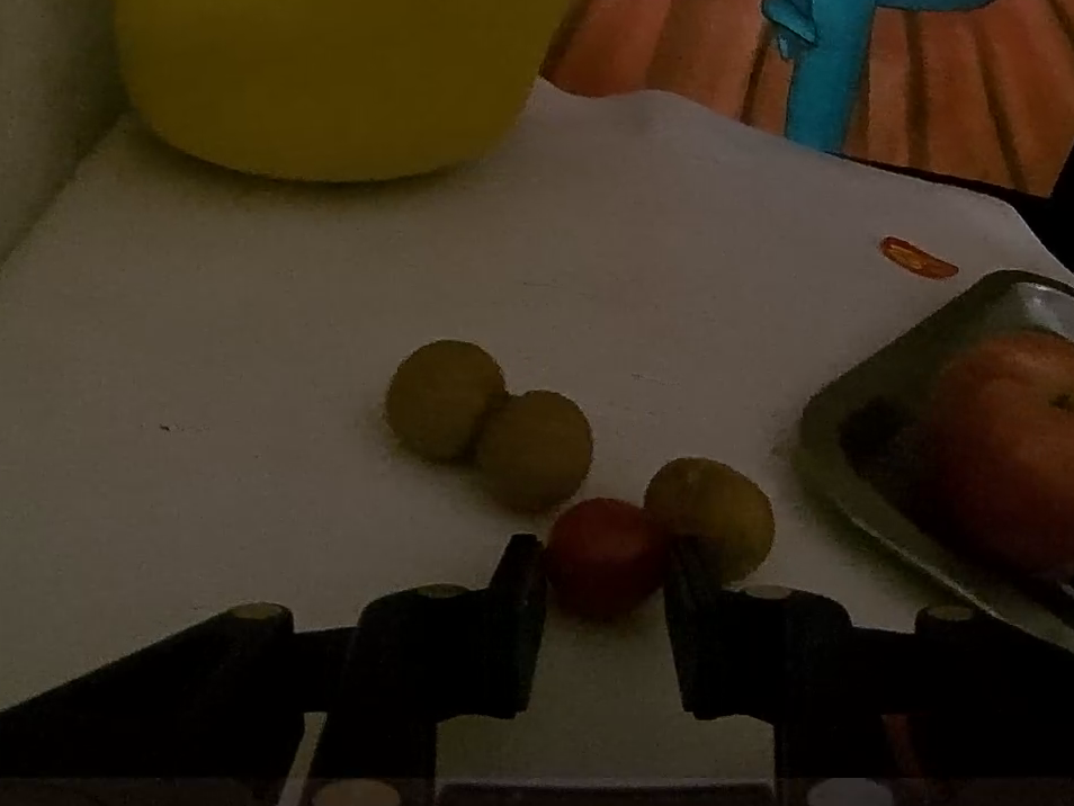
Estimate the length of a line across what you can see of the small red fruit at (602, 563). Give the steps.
True size ≈ 2.4 cm
Endpoints: (589, 622), (618, 500)
Apparent size = √((618 - 589)² + (622 - 500)²) = 125 px
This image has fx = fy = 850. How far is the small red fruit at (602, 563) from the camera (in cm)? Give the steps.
Distance from the camera = focal length × true size / apparent size = 850 × 2.4 / 125 = 16.3 cm
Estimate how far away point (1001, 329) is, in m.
0.303
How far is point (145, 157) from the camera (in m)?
0.292
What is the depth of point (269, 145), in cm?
26.4
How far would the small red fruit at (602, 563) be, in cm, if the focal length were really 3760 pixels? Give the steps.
Distance from the camera = focal length × true size / apparent size = 3760 × 2.4 / 125 = 72.2 cm
